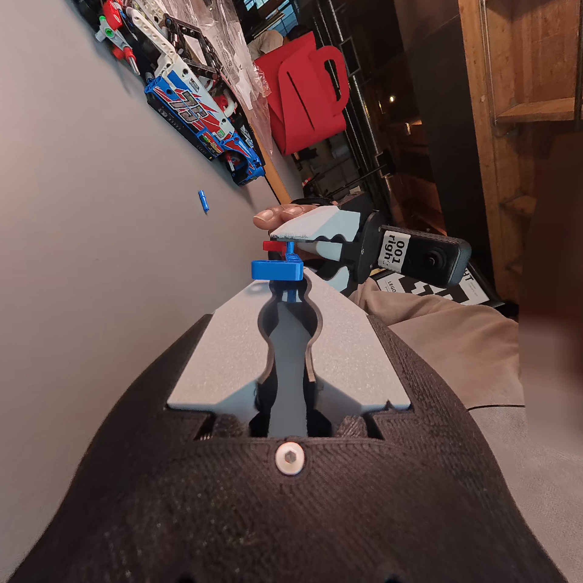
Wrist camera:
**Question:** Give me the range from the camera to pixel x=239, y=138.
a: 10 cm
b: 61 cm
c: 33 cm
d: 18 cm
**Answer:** c

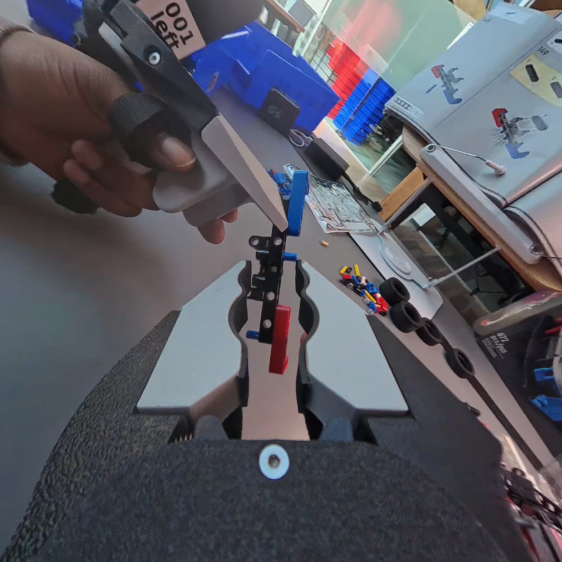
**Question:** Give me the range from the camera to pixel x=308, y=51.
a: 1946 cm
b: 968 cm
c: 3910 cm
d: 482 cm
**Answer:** d

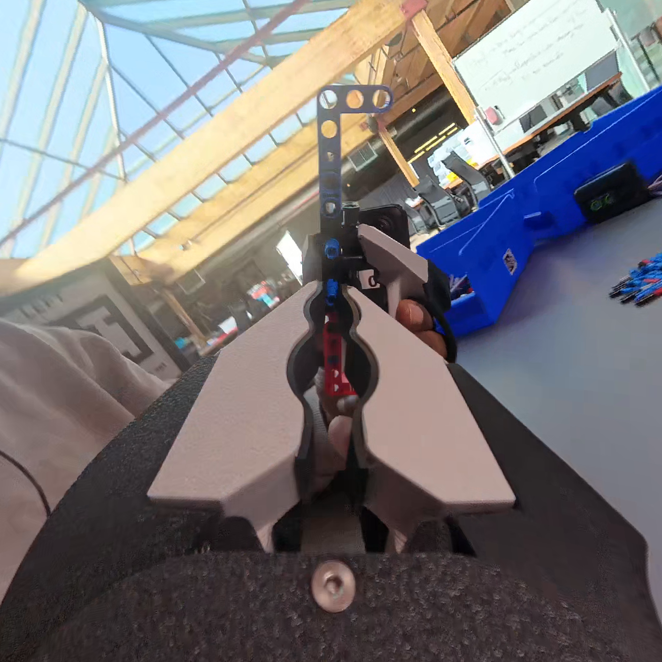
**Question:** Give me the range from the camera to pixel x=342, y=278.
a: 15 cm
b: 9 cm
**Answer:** a

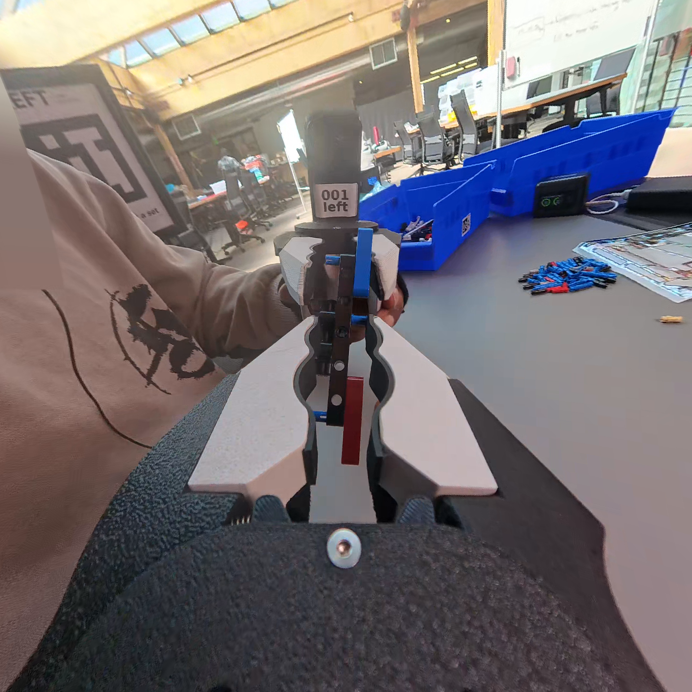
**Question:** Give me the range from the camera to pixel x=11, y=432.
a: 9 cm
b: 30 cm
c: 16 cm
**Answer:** c

